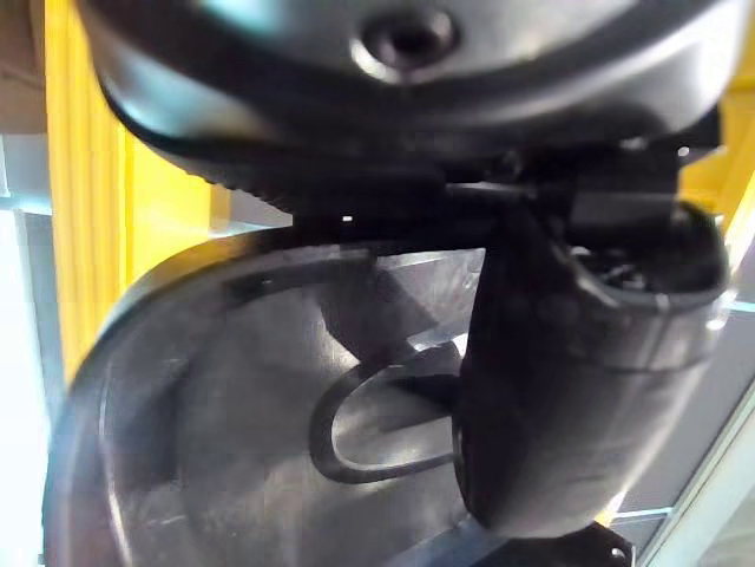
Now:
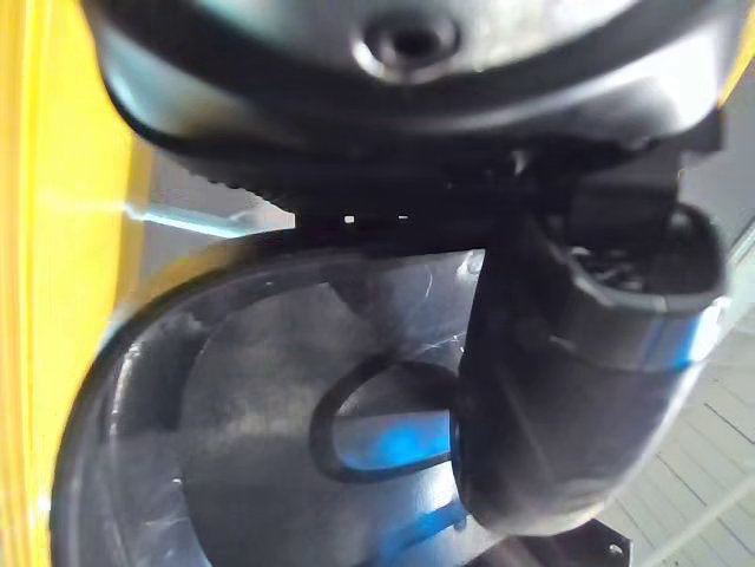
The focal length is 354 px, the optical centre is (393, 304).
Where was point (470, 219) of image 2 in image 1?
on the gripper
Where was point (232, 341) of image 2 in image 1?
moved
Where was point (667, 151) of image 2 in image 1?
on the gripper
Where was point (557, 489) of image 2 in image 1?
on the gripper
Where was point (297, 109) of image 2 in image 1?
on the gripper
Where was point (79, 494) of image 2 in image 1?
moved
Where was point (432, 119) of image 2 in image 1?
on the gripper
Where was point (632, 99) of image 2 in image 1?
moved
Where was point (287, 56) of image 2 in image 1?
on the gripper
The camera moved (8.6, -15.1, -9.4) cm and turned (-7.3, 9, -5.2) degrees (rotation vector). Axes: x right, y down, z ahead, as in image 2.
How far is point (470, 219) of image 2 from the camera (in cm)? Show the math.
In image 1: it moves with the camera, so can't triangulate
Estimated depth ≈ 7.4 cm
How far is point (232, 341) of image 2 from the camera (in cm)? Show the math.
In image 1: it moved, so can't triangulate
Estimated depth ≈ 9.1 cm
